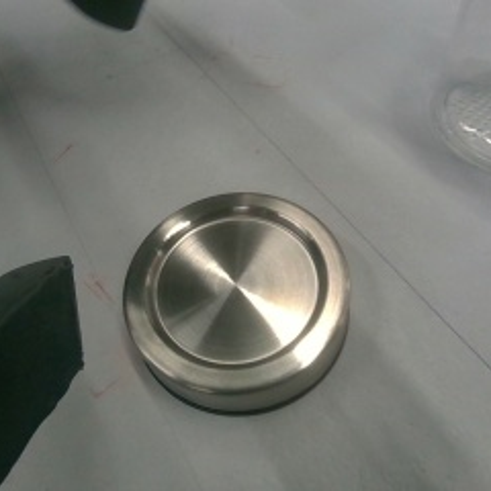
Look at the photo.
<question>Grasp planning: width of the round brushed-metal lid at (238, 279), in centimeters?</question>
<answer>6.9</answer>
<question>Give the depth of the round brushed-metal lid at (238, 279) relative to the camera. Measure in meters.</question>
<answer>0.142</answer>
